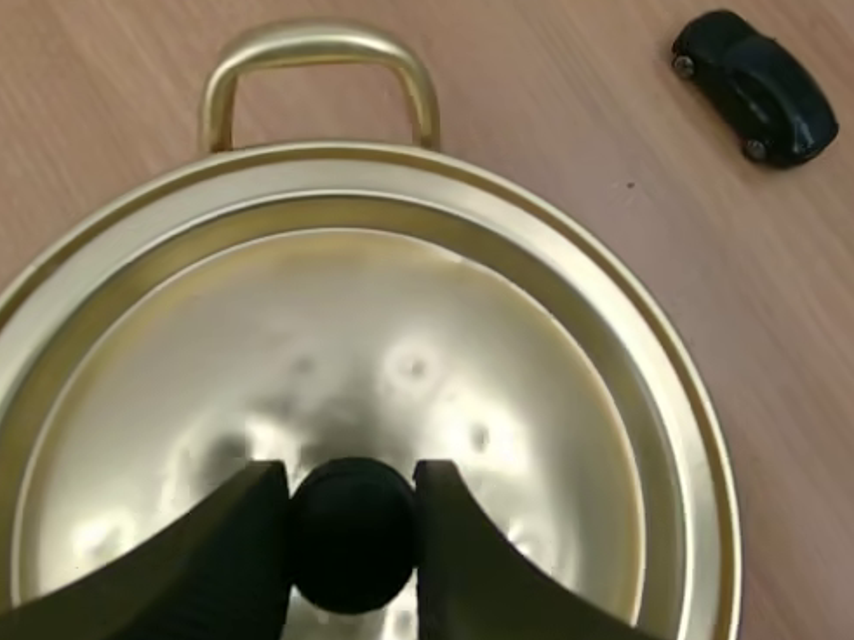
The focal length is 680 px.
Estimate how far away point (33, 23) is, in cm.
23.0
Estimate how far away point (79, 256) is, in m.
0.141
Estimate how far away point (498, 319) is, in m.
0.158
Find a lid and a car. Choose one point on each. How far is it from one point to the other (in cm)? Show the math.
Lid: at (305, 305), depth ≈ 15.1 cm
Car: at (753, 82), depth ≈ 23.8 cm
Gap across the image ≈ 16.4 cm
Depth gap = 23.8 - 15.1 = 8.7 cm
Straight-line distance = √(gap across the image² + depth gap²) = √(16.4² + 8.7²) = 18.6 cm
